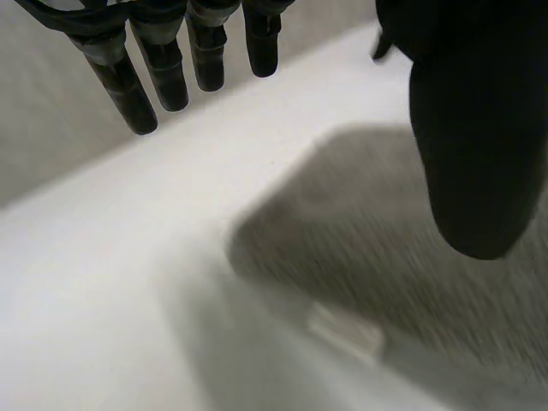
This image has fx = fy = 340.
The distance of the surface at (216, 169) from the surface at (297, 113) is about 144 mm.
The distance of the surface at (122, 194) from the surface at (4, 167) is about 312 mm.
The distance of the surface at (71, 266) from the surface at (183, 204) is about 120 mm.
The distance between the camera and the surface at (71, 266) comes out to 318 mm.
From where the picture was taken, the surface at (216, 169) is about 390 mm away.
From the lens, the surface at (53, 82) is about 557 mm away.
